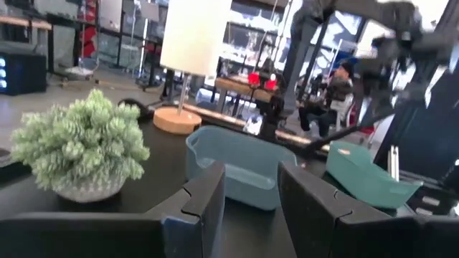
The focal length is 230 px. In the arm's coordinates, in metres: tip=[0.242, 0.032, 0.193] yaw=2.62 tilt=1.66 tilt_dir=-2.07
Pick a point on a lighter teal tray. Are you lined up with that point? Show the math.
Lighter teal tray: at (367, 181)
Spot straight below the gripper: below the picture
Offset right in the picture ≈ 0.286 m
Offset up in the picture ≈ 0.312 m
Picture right, in the arm's axes = (cos(yaw), sin(yaw)) = (cos(2.62), sin(2.62)) = (-0.867, 0.498)
Picture up, in the arm's axes = (-sin(yaw), cos(yaw)) = (-0.498, -0.867)
Move = offset right × picture right + offset up × picture up = 0.286 × (-0.867, 0.498) + 0.312 × (-0.498, -0.867) = (-0.403, -0.128) m
New position = tip + move = (0.242, 0.032) + (-0.403, -0.128) = (-0.161, -0.096) m
Length of the move = √((-0.403)² + (-0.128)²) = 0.423 m
Lined up (within 0.02 m)? 0.423 ≥ 0.02, so no
